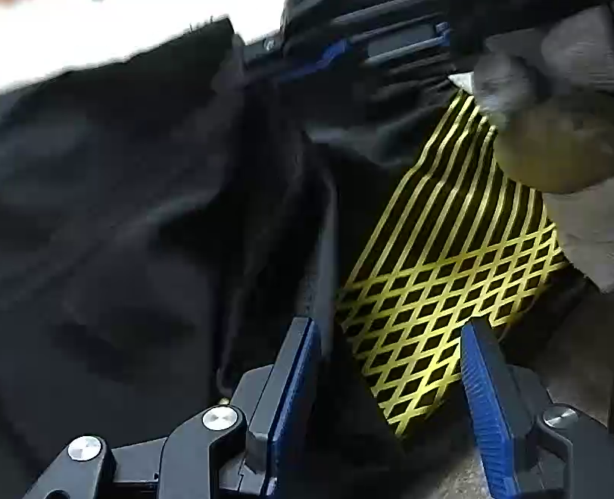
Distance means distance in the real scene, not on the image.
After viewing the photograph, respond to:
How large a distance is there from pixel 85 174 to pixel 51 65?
0.156 m

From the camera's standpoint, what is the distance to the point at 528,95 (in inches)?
4.90

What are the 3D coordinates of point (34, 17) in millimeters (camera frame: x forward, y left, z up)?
(322, 254, 192)

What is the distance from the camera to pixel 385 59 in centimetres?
18.5

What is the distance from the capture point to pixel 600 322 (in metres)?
0.180

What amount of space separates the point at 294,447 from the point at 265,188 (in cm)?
12.0

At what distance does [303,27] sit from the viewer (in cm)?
14.6

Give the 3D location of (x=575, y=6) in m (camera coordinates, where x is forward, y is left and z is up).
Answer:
(0.104, -0.075, 0.070)

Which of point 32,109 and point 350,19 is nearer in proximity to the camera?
point 350,19

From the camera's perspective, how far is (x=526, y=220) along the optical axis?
0.591 feet

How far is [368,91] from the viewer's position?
0.218 metres

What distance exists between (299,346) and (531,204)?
132 mm

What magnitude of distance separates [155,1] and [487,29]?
1.077ft

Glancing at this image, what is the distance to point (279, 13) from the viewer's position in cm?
34.7

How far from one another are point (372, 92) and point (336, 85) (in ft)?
0.065

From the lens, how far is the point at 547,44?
4.53 inches

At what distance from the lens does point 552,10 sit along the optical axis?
10.8cm

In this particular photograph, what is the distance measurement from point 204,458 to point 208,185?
12.8 centimetres

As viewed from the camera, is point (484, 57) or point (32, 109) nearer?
point (484, 57)

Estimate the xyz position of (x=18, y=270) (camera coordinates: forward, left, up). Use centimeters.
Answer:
(16.0, 11.7, -1.1)

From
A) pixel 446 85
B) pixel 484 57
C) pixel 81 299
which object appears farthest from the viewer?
pixel 446 85

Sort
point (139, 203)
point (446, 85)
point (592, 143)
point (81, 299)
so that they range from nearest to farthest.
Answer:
1. point (592, 143)
2. point (81, 299)
3. point (139, 203)
4. point (446, 85)
